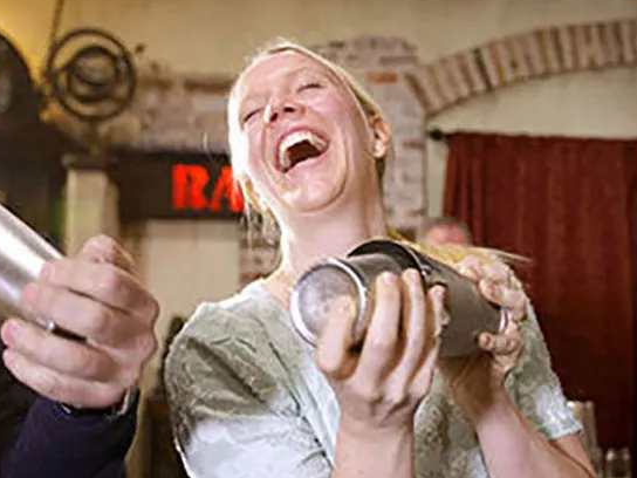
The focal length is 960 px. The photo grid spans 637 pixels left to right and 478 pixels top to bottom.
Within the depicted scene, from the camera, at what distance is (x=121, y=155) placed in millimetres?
3551

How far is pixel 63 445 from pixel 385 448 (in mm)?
201

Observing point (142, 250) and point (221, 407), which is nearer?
point (221, 407)

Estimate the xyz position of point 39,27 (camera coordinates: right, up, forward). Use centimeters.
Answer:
(-101, 76, 352)

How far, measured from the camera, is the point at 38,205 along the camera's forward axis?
2.35 meters

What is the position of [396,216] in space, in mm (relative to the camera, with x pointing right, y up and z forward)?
(303, 89, 3709)

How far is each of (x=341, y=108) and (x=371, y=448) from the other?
1.36 ft

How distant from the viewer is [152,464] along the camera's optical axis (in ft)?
10.6

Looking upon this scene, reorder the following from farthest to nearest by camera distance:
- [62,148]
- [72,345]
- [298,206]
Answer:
[62,148], [298,206], [72,345]

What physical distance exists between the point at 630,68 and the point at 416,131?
945mm

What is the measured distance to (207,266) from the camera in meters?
3.58

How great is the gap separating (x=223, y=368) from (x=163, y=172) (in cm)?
281

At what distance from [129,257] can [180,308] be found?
309cm

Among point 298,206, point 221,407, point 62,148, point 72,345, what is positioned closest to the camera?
point 72,345

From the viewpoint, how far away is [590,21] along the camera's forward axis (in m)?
3.83

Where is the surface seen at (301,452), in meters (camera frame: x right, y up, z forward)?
(-0.01, -0.17, 0.77)

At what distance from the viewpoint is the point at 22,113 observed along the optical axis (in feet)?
10.1

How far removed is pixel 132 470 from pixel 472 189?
162 centimetres

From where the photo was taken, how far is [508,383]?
935mm

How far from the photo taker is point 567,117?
12.6 ft

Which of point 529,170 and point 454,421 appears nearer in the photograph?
point 454,421

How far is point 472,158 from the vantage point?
12.2 feet

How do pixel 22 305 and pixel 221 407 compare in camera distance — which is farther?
pixel 221 407
